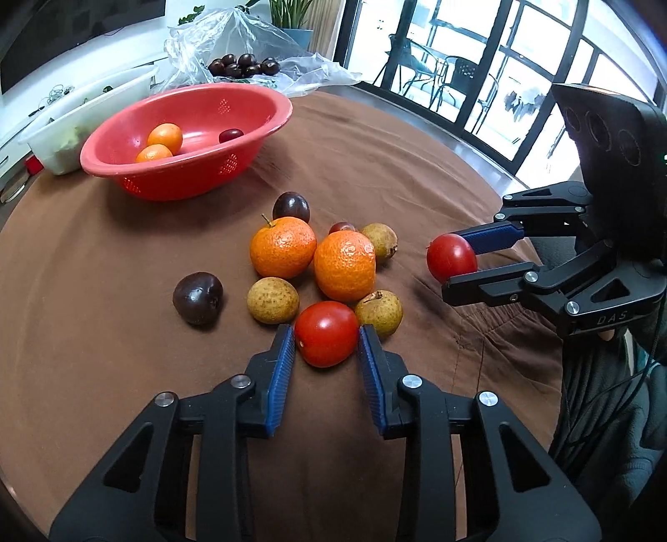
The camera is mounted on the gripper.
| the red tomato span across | 32 mm. |
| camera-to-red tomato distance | 112 mm. |
